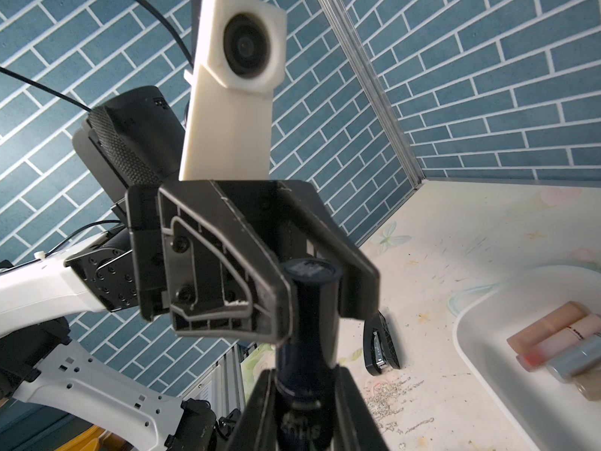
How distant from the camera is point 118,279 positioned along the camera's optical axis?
228 mm

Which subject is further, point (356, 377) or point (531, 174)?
point (531, 174)

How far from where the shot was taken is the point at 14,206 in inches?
20.04

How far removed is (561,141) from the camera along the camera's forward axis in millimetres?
447

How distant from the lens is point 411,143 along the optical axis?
74.1cm

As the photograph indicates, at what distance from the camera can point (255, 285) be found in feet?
0.258

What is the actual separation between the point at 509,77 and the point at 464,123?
12.4 centimetres

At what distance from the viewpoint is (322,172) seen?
0.714 m

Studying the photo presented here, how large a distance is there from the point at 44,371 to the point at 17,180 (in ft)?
1.369

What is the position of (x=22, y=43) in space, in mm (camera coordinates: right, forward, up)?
(-515, 475, 314)

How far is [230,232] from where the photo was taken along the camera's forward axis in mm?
91

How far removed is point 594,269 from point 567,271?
64 mm

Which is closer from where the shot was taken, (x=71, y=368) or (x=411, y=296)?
(x=71, y=368)

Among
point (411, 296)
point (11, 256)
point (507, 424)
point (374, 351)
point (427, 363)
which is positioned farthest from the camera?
point (11, 256)

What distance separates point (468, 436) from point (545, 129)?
1.582ft

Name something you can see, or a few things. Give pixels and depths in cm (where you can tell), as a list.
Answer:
- white box [497,307]: 35.5 cm
- dark lipstick [307,331]

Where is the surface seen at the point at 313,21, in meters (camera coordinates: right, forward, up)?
(0.030, 0.637, 0.466)

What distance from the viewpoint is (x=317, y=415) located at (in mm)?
74
